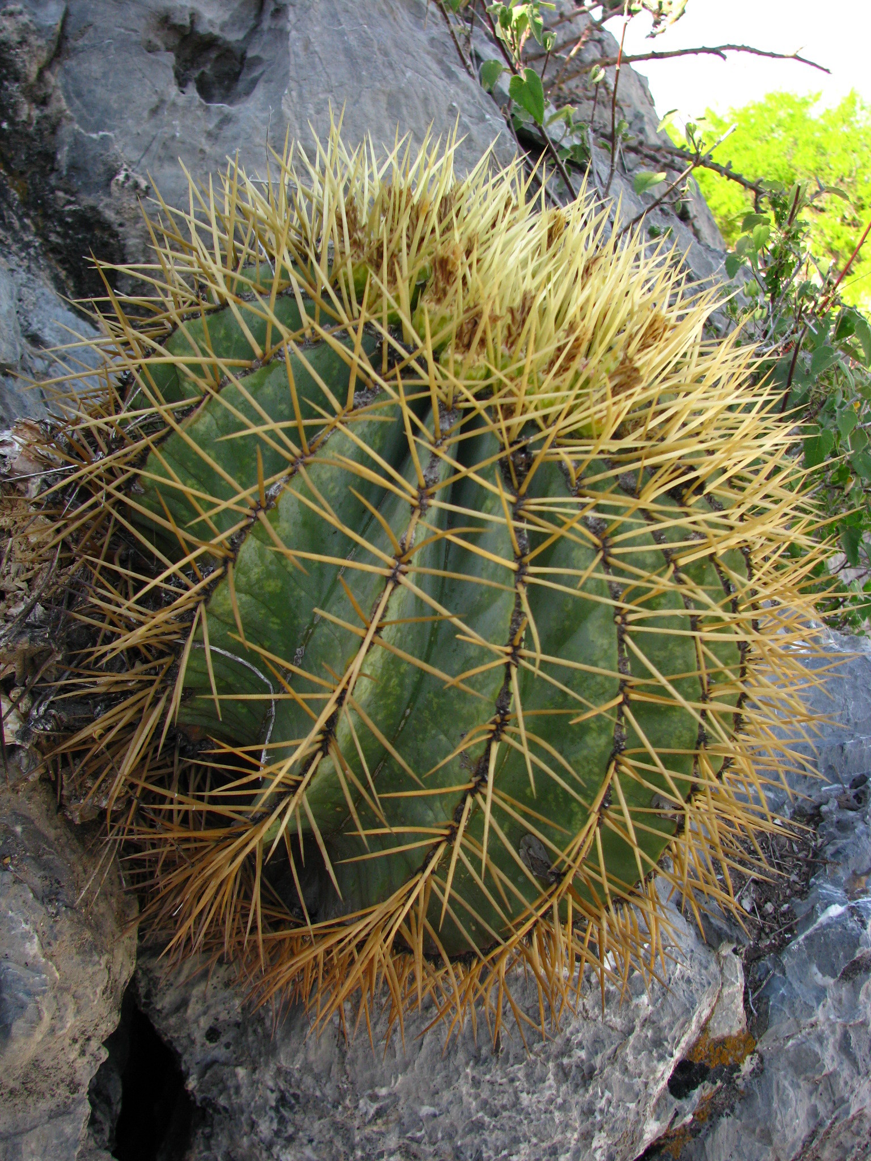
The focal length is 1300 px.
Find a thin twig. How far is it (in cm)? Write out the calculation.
Position in the image: (694, 51)
Endpoints: (529, 58), (829, 70)
Span in the image = √((829 - 529)² + (70 - 58)²) = 300 px
Physical span ≈ 16.0 cm
Depth = focal length × physical span / span in the image = 1300 × 16.0 / 300 = 69.3 cm
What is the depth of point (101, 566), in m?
0.389
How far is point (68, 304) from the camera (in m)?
0.519
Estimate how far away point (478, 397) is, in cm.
37.0
